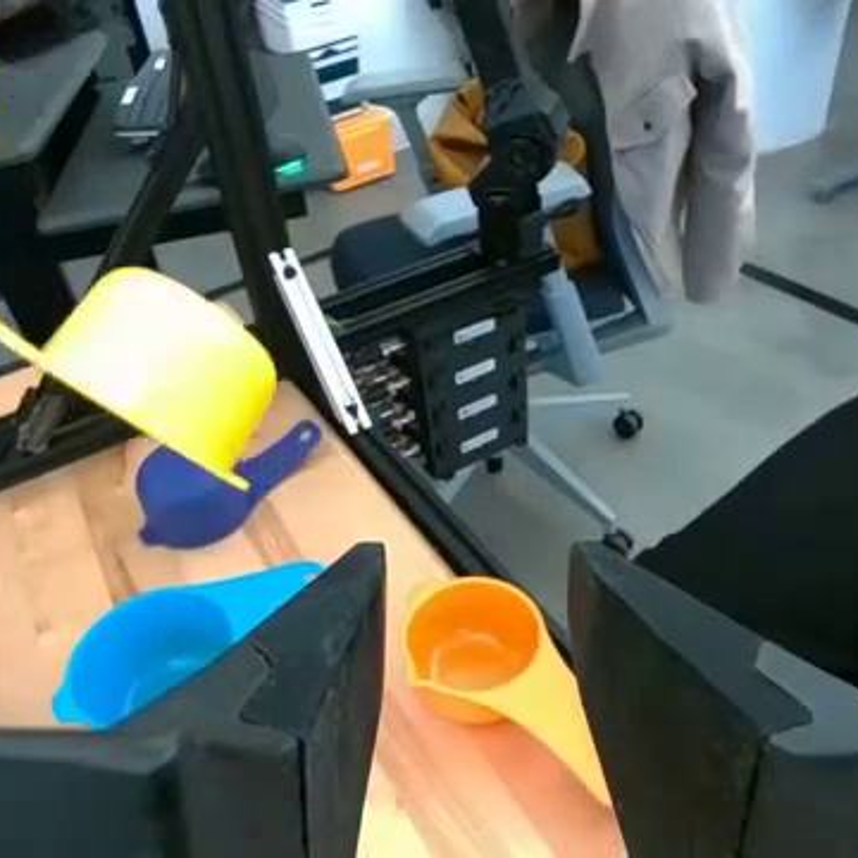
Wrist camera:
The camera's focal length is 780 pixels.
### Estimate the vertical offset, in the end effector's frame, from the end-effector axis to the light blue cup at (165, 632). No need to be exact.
18 cm down

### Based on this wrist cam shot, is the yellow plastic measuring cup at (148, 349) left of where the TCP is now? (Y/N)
Y

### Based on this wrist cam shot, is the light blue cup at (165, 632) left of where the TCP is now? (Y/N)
Y

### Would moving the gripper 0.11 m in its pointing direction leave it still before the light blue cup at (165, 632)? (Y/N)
Y

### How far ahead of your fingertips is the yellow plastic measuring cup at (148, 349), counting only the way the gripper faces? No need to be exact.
approximately 15 cm

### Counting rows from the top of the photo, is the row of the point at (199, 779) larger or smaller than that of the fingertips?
larger

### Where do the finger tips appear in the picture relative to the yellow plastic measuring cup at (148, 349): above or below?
below

